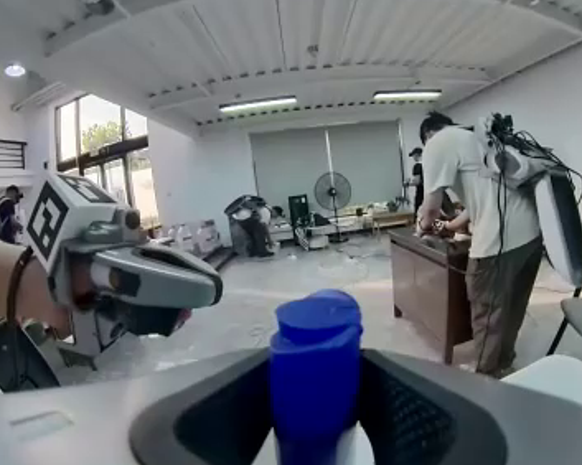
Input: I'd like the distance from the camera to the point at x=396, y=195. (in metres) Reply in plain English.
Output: Maybe 5.12 meters.
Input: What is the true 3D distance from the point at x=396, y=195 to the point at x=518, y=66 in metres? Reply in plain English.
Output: That's roughly 3.38 meters.
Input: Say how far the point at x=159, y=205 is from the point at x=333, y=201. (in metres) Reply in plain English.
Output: About 3.99 meters, straight-line.
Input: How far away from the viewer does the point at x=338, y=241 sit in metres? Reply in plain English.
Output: Maybe 5.00 meters.
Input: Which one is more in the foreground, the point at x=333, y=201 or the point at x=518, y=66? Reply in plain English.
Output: The point at x=518, y=66, by the look of it.
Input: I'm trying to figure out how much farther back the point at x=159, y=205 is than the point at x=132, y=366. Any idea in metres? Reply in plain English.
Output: My estimate is 3.78 meters.
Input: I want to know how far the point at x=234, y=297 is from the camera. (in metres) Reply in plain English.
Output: I'd say 2.96 meters.
